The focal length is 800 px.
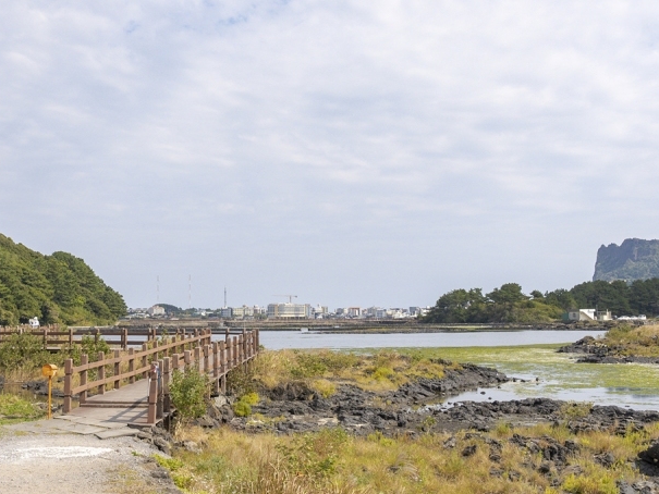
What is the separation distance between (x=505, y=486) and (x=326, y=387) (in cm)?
1746

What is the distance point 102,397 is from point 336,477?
9.86 metres

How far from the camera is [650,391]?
3957 centimetres

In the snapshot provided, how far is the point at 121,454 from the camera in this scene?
12765 mm

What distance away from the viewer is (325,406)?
2791 centimetres

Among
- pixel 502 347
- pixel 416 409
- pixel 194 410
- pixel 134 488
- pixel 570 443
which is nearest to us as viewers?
pixel 134 488

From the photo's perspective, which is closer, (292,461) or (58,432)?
(292,461)

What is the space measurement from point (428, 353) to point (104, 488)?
54402 mm

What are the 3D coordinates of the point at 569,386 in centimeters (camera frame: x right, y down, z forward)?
(1154, 686, 4182)

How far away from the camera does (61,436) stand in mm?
14103

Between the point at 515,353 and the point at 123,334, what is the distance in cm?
4640

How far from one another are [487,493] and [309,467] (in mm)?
5794

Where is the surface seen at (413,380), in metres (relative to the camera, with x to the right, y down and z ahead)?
(3.84, 6.37, 39.58)

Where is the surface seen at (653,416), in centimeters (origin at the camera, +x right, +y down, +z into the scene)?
(1035, 549, 2813)

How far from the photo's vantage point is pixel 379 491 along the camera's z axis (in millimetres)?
12774

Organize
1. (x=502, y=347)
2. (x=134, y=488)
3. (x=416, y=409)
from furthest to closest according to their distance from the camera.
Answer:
(x=502, y=347), (x=416, y=409), (x=134, y=488)

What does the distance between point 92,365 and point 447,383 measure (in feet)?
81.8

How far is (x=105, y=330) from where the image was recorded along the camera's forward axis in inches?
2290

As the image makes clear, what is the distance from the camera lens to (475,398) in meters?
35.2

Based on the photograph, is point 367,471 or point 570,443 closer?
point 367,471

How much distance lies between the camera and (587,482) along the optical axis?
16844mm

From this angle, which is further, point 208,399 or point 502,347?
point 502,347

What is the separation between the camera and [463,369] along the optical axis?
1901 inches
